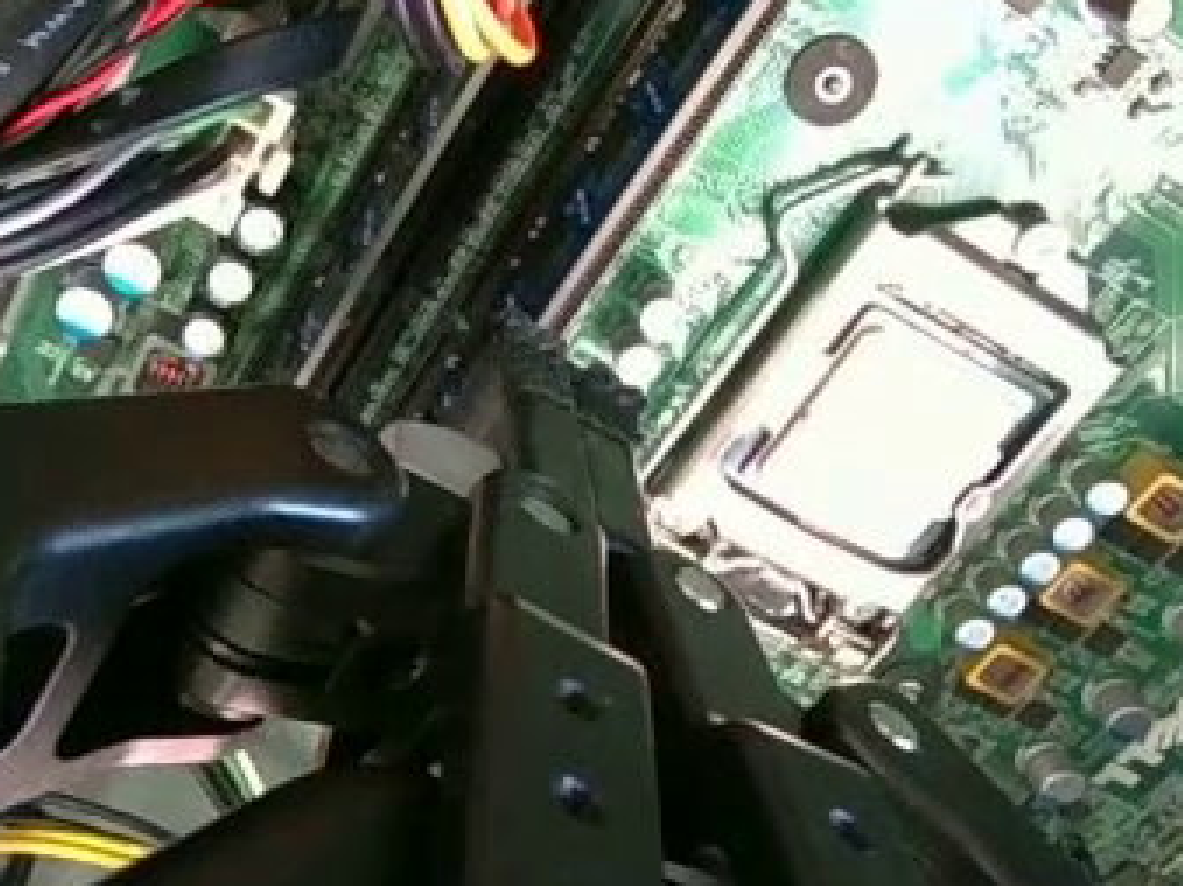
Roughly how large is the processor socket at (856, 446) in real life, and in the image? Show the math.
True size ~ 5.5 cm
Edge pixels: (759, 557), (1014, 268)
Size in pixels = sqrt((1014 - 759)**2 + (557 - 268)**2) = 385 px
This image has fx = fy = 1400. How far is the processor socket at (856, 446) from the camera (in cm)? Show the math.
Depth = focal length * true size / size in pixels = 1400 * 5.5 / 385 = 20.0 cm
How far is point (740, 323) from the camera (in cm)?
19.6
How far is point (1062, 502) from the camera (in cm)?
20.9
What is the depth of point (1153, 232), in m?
0.190
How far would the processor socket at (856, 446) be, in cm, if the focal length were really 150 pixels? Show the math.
Depth = focal length * true size / size in pixels = 150 * 5.5 / 385 = 2.1 cm
